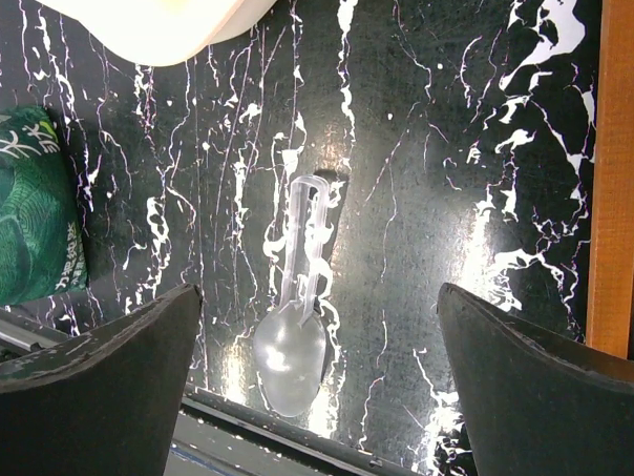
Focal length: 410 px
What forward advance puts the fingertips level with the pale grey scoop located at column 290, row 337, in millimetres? 69 mm
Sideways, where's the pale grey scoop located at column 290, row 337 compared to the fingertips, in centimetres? 2.5 cm to the left
